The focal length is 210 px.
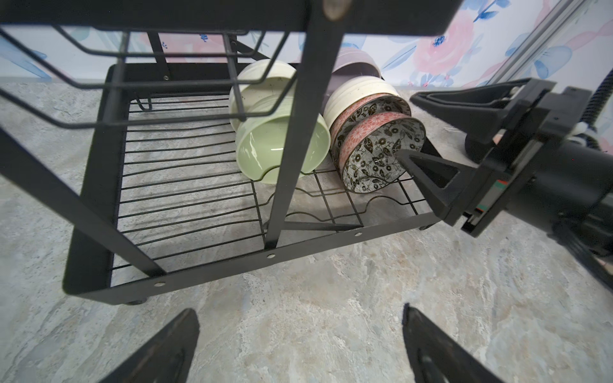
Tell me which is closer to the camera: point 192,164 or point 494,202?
point 494,202

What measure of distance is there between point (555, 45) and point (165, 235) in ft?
2.84

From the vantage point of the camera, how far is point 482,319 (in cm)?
26.9

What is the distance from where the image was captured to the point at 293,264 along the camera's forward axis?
10.26 inches

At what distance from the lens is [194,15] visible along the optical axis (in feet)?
0.17

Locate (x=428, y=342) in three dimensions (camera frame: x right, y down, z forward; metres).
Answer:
(0.046, 0.050, 0.078)

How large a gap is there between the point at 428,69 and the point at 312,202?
474mm

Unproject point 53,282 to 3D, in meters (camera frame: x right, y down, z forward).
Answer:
(-0.247, 0.081, 0.212)

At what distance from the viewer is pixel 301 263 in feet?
0.86

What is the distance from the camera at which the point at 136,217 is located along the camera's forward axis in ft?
0.84

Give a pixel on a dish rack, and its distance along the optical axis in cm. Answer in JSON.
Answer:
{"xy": [212, 270], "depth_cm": 19.3}

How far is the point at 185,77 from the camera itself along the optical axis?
0.986 ft

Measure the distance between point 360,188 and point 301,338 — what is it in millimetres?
200

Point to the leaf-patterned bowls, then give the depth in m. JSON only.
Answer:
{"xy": [374, 156], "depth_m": 0.306}

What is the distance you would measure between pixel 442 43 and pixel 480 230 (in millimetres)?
493

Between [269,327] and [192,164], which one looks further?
[192,164]

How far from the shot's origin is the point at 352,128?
0.918 ft

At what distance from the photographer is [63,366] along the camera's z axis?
18.5cm

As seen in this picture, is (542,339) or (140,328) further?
(542,339)
